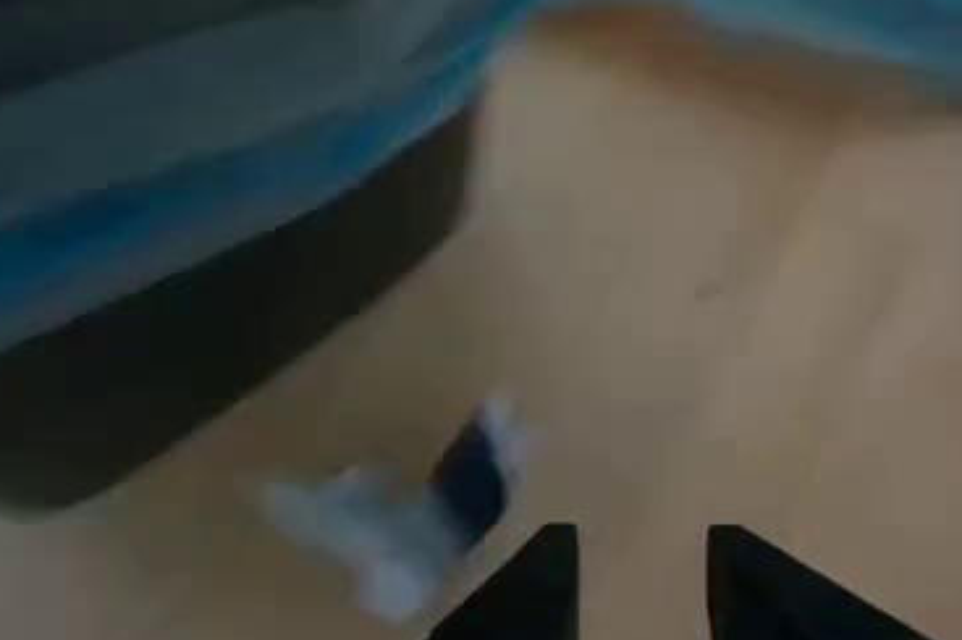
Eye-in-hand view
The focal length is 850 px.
Measured against the claw, the small white scrap at [397, 504] lies left.
Along the tool axis, the small white scrap at [397, 504] sits beyond the tool tip by 13 centimeters.
